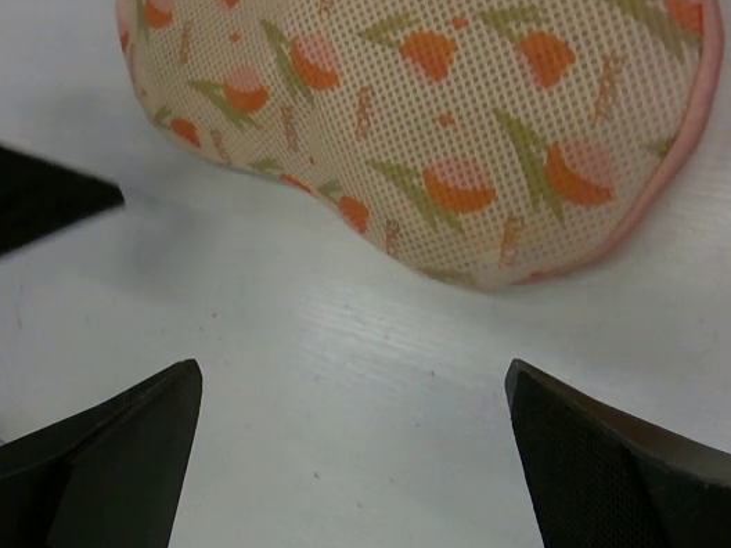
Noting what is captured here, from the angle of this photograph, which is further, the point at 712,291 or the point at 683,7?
the point at 712,291

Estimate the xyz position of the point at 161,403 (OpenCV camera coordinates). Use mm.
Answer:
(-44, 28, 116)

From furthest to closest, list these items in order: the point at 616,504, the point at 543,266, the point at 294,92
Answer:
the point at 294,92
the point at 543,266
the point at 616,504

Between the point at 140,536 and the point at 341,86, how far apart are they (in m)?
0.193

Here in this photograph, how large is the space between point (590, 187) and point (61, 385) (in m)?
0.431

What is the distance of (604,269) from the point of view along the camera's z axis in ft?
0.820

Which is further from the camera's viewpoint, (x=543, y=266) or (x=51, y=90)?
(x=51, y=90)

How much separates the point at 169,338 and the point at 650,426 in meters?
0.343

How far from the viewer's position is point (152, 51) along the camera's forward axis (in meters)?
0.306

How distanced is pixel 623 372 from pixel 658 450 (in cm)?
17.9

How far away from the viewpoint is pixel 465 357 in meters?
0.280

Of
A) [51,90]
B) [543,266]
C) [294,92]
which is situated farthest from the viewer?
[51,90]

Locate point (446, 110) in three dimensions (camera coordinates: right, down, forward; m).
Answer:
(0.032, -0.065, 0.218)

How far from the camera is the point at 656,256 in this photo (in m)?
0.240

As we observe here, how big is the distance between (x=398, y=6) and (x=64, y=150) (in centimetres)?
33.6

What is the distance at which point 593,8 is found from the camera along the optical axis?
194mm

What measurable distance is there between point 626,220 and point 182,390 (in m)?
0.176

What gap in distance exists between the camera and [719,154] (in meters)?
0.229

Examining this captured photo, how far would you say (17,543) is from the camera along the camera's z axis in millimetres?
67

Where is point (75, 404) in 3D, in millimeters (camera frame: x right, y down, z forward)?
(-238, 107, 435)

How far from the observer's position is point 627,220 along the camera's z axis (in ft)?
0.704

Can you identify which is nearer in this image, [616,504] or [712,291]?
[616,504]

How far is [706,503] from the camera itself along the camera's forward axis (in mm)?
63
